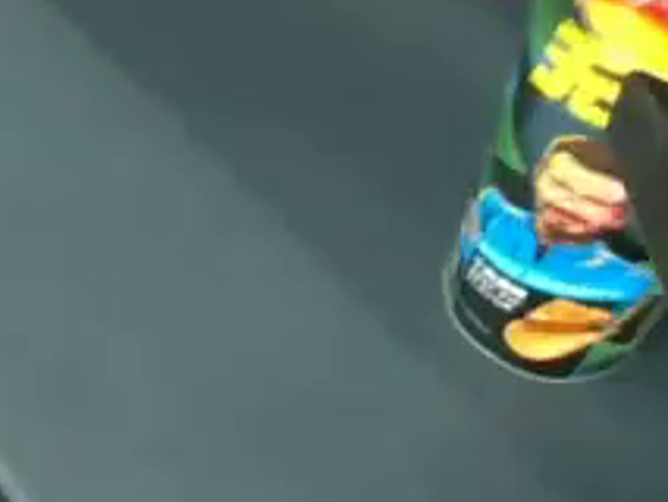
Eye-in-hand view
The distance between the lens and the point at (305, 393) is 34.2 centimetres.
Out of the point at (512, 170) and the point at (475, 120), the one further from the camera is the point at (475, 120).
Looking through the camera, the point at (600, 343) is about 33.7 centimetres away.
As far as I can tell, the point at (334, 233) is 38.1 centimetres from the camera.
As the crow flies, the point at (164, 211) to the point at (286, 170) is 5.1 centimetres.
Taking depth into account, the point at (600, 343) and the point at (475, 120) are 12.0 centimetres apart.
The point at (164, 211) lies at roughly 37.6 centimetres from the camera.
Relative to the camera, the point at (286, 170) sits at a depth of 39.5 centimetres.
